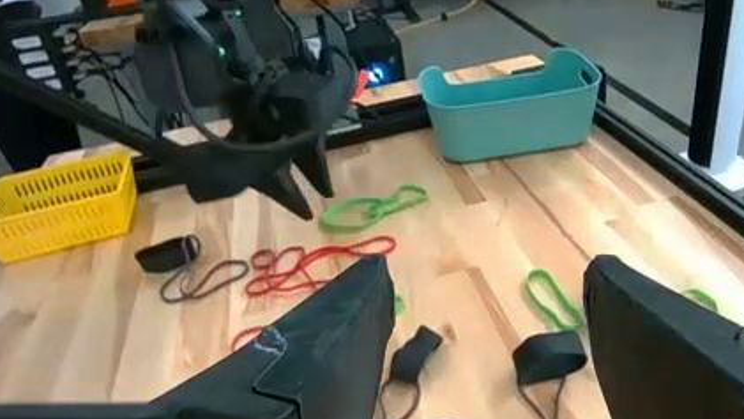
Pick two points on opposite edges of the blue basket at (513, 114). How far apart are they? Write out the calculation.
Actual size ≈ 18.4 cm
Edges: (429, 117), (595, 93)
Size in the image = √((595 - 429)² + (117 - 93)²) = 168 px
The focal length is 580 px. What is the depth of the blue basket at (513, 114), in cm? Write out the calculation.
Distance = focal length × actual size / size in the image = 580 × 18.4 / 168 = 63.5 cm
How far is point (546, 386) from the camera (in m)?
0.394
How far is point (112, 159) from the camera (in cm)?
65.7
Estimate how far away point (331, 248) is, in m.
0.549
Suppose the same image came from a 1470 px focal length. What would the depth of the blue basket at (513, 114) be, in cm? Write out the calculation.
Distance = focal length × actual size / size in the image = 1470 × 18.4 / 168 = 161.0 cm
